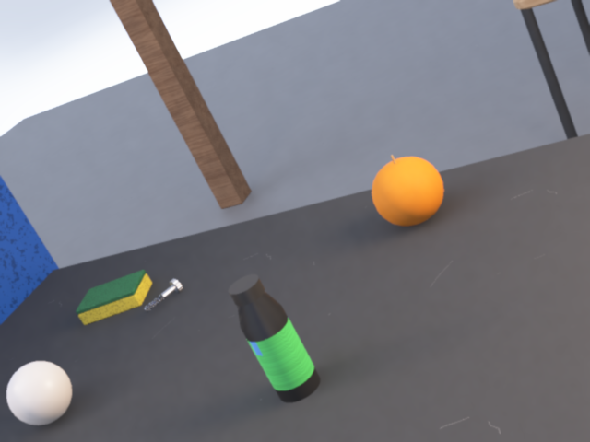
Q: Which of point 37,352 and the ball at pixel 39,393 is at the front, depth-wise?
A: The ball at pixel 39,393.
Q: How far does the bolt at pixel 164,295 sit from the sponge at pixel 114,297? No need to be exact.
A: 76 mm.
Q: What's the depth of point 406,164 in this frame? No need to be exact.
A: 1045 mm.
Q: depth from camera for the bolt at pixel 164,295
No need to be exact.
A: 1188 mm.
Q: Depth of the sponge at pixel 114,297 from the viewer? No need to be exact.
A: 1219 mm.
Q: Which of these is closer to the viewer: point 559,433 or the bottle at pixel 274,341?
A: Point 559,433.
